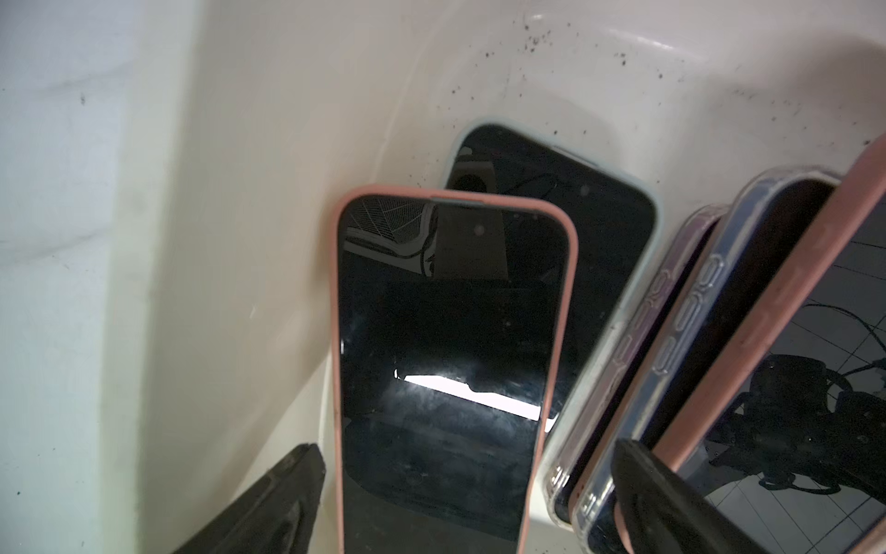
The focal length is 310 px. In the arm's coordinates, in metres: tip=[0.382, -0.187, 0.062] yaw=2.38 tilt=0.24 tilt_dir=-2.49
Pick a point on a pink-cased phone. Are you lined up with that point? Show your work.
Pink-cased phone: at (451, 364)
Where the gripper would land: (452, 406)
Gap right in the picture ≈ 0.000 m
Gap up in the picture ≈ 0.016 m
Picture right, in the arm's axes = (cos(yaw), sin(yaw)) = (cos(2.38), sin(2.38)) = (-0.724, 0.690)
Picture up, in the arm's axes = (-sin(yaw), cos(yaw)) = (-0.690, -0.724)
Move = gap right × picture right + gap up × picture up = 0.000 × (-0.724, 0.690) + 0.016 × (-0.690, -0.724) = (-0.011, -0.012) m
New position = tip + move = (0.382, -0.187) + (-0.011, -0.012) = (0.371, -0.199) m
Distance to move = √((-0.011)² + (-0.012)²) = 0.016 m
Lined up (within 0.02 m)? 0.016 < 0.02, so yes
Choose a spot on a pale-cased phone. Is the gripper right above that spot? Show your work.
Pale-cased phone: at (599, 231)
Where the gripper would land: (452, 406)
Gap right in the picture ≈ 0.052 m
Gap up in the picture ≈ 0.060 m
Picture right, in the arm's axes = (cos(yaw), sin(yaw)) = (cos(2.38), sin(2.38)) = (-0.724, 0.690)
Picture up, in the arm's axes = (-sin(yaw), cos(yaw)) = (-0.690, -0.724)
Move = gap right × picture right + gap up × picture up = 0.052 × (-0.724, 0.690) + 0.060 × (-0.690, -0.724) = (-0.079, -0.008) m
New position = tip + move = (0.382, -0.187) + (-0.079, -0.008) = (0.303, -0.195) m
Distance to move = √((-0.079)² + (-0.008)²) = 0.079 m
Lined up (within 0.02 m)? 0.079 ≥ 0.02, so no
